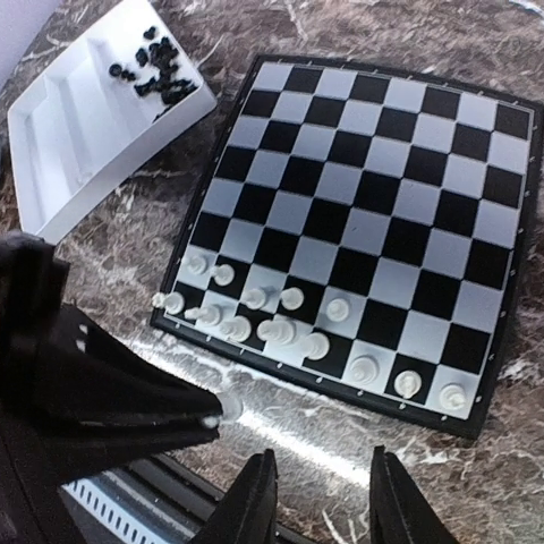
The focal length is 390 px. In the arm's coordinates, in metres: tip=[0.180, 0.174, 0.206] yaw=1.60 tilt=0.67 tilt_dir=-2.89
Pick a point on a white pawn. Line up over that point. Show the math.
White pawn: pixel (171, 303)
Where the gripper would land: (368, 395)
Error right in the image ~ -0.158 m
Error up in the image ~ 0.071 m
Image right, in the arm's axes = (cos(yaw), sin(yaw)) = (cos(1.60), sin(1.60)) = (-0.029, 1.000)
Image up, in the arm's axes = (-sin(yaw), cos(yaw)) = (-1.000, -0.029)
Move = error right * image right + error up * image up = -0.158 * (-0.029, 1.000) + 0.071 * (-1.000, -0.029) = (-0.066, -0.160) m
New position = tip + move = (0.180, 0.174) + (-0.066, -0.160) = (0.114, 0.014) m
Length of the move = sqrt((-0.066)**2 + (-0.160)**2) = 0.173 m
Lined up before the move (within 0.02 m)? 0.173 >= 0.02, so no
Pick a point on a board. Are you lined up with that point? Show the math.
Board: pixel (373, 187)
Where the gripper would land: (368, 395)
Error right in the image ~ 0.009 m
Error up in the image ~ 0.157 m
Image right, in the arm's axes = (cos(yaw), sin(yaw)) = (cos(1.60), sin(1.60)) = (-0.029, 1.000)
Image up, in the arm's axes = (-sin(yaw), cos(yaw)) = (-1.000, -0.029)
Move = error right * image right + error up * image up = 0.009 * (-0.029, 1.000) + 0.157 * (-1.000, -0.029) = (-0.157, 0.004) m
New position = tip + move = (0.180, 0.174) + (-0.157, 0.004) = (0.023, 0.178) m
Length of the move = sqrt((-0.157)**2 + 0.004**2) = 0.157 m
Lined up (within 0.02 m)? 0.157 >= 0.02, so no
